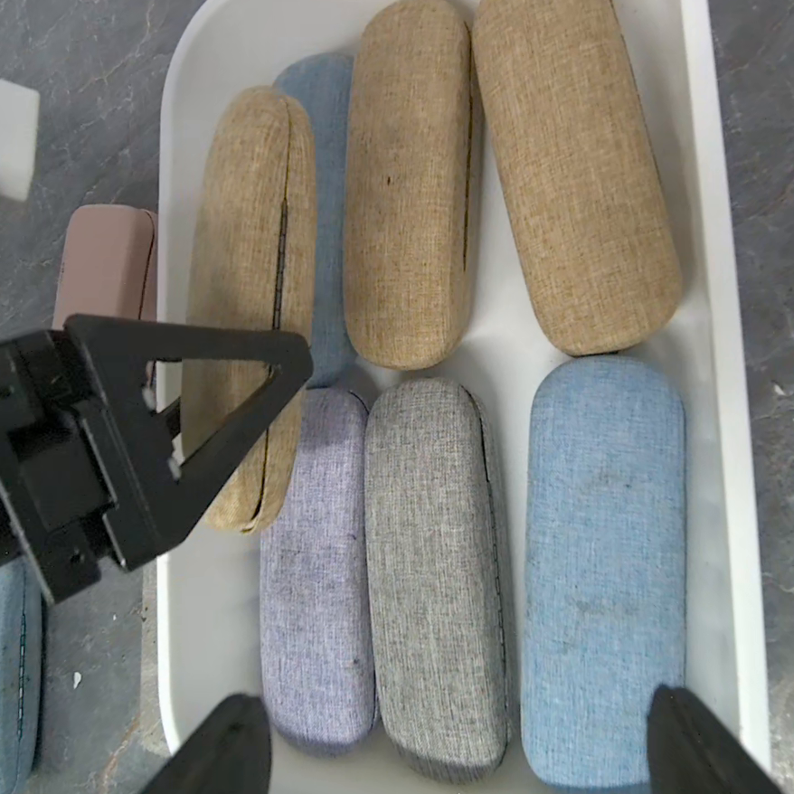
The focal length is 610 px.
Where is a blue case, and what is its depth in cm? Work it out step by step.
Position in the image: (604, 563)
Edge pixels: (524, 581), (684, 583)
Apparent size = √((684 − 524)² + (583 − 581)²) = 160 px
True size ≈ 5.8 cm
Distance = focal length × true size / apparent size = 610 × 5.8 / 160 = 22.1 cm
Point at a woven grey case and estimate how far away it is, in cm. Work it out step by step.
Position in the image: (430, 450)
Edge pixels: (368, 584), (499, 577)
Apparent size = √((499 − 368)² + (584 − 577)²) = 131 px
True size ≈ 5.9 cm
Distance = focal length × true size / apparent size = 610 × 5.9 / 131 = 27.5 cm
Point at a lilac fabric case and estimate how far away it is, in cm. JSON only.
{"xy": [315, 619], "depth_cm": 27.4}
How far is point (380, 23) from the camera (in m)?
0.282
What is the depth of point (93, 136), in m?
0.440
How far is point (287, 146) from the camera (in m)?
0.244
